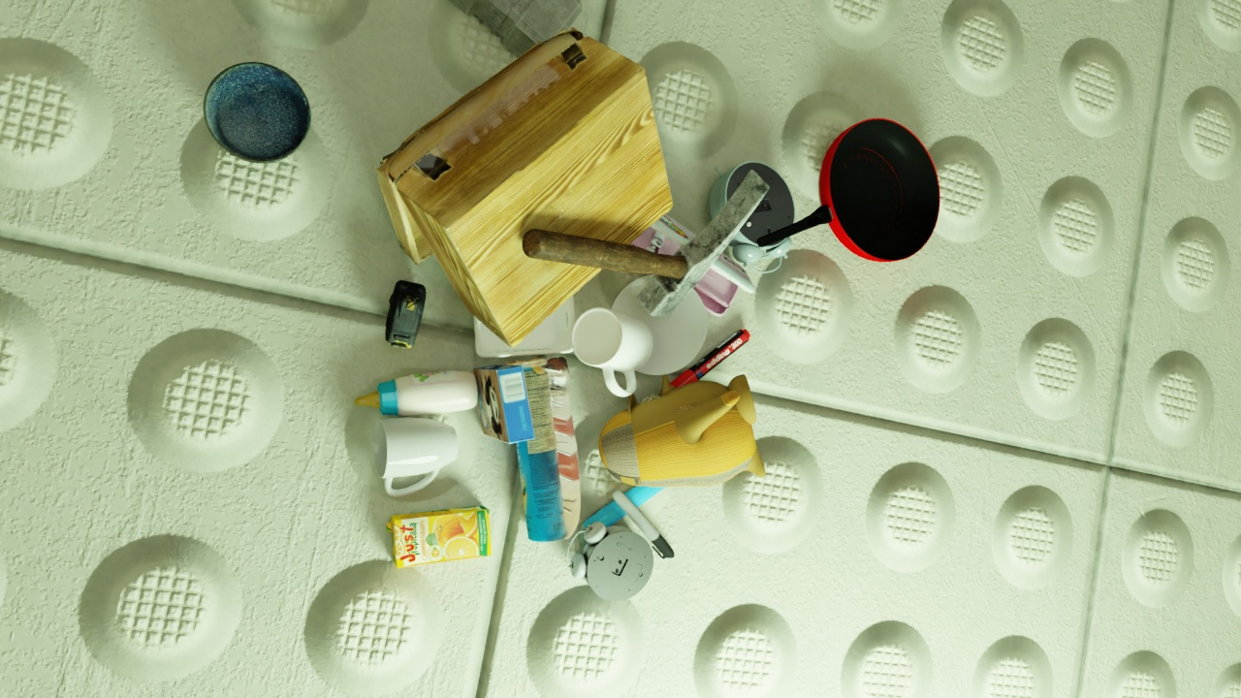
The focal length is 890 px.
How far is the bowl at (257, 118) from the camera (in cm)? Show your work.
Endpoints: (203, 112), (311, 112)
Real span ~ 12.4 cm
Apparent span = 311 - 203 = 108 px
Depth = focal length * real span / apparent span = 890 * 12.4 / 108 = 102.2 cm
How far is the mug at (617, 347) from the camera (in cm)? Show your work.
Endpoints: (572, 328), (647, 361)
Real span ~ 10.4 cm
Apparent span = sqrt((647 - 572)**2 + (361 - 328)**2) = 82 px
Depth = focal length * real span / apparent span = 890 * 10.4 / 82 = 112.9 cm
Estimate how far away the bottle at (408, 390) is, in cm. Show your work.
Endpoints: (354, 401), (477, 388)
Real span ~ 15.2 cm
Apparent span = sqrt((477 - 354)**2 + (401 - 388)**2) = 124 px
Depth = focal length * real span / apparent span = 890 * 15.2 / 124 = 109.1 cm
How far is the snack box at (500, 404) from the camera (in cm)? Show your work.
Endpoints: (500, 366), (511, 444)
Real span ~ 9.5 cm
Apparent span = sqrt((511 - 500)**2 + (444 - 366)**2) = 79 px
Depth = focal length * real span / apparent span = 890 * 9.5 / 79 = 107.0 cm
